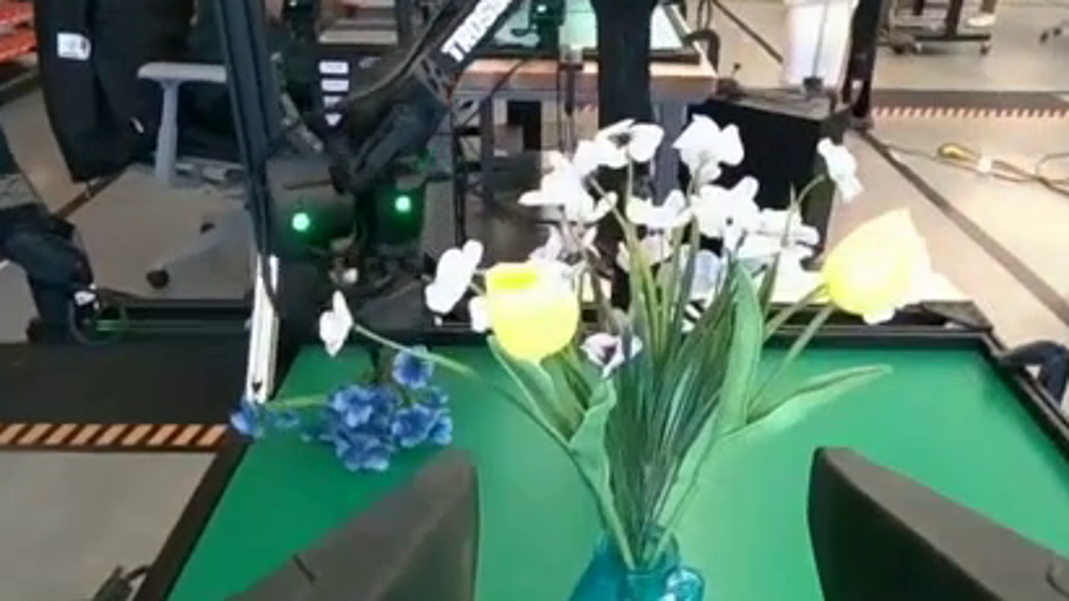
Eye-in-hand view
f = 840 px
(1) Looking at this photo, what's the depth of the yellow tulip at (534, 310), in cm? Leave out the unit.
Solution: 31.1
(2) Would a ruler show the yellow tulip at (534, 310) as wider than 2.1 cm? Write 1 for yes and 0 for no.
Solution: 1
